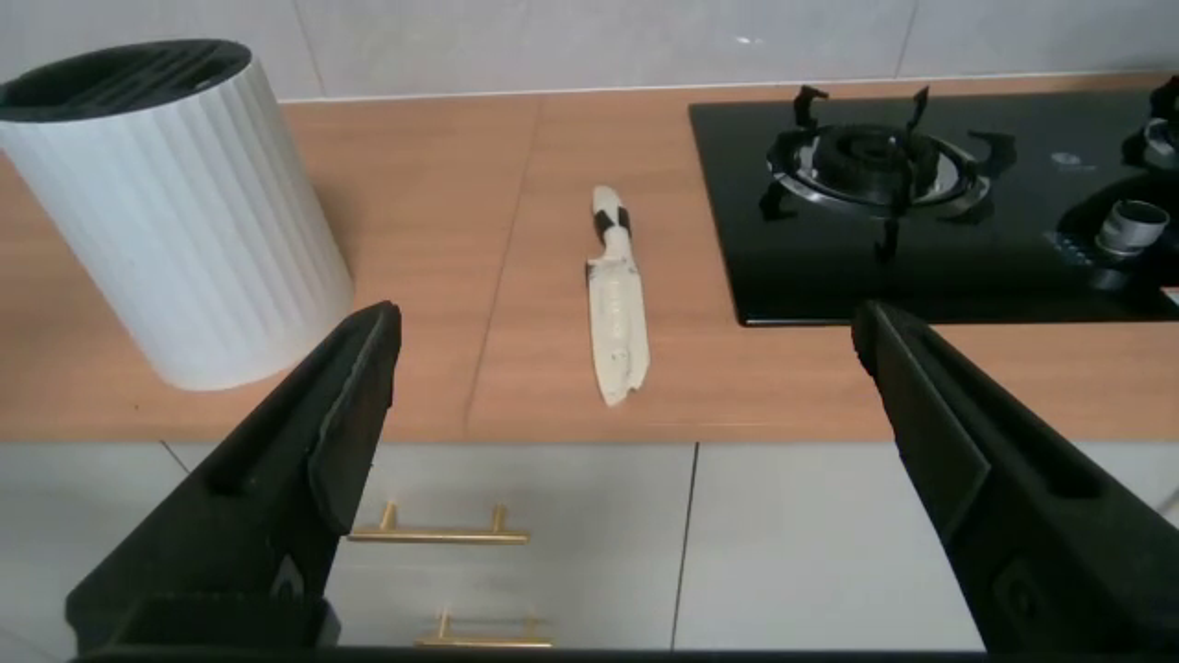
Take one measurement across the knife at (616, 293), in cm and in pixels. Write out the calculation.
True size ~ 4.3 cm
Edges: (587, 297), (642, 291)
Apparent size = sqrt((642 - 587)**2 + (297 - 291)**2) = 55 px
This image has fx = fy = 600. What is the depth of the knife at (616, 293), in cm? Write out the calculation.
Depth = focal length * true size / apparent size = 600 * 4.3 / 55 = 46.9 cm
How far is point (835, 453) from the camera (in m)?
0.378
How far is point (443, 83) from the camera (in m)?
0.825
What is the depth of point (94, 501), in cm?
47.1
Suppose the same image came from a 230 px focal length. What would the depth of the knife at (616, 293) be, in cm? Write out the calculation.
Depth = focal length * true size / apparent size = 230 * 4.3 / 55 = 18.0 cm
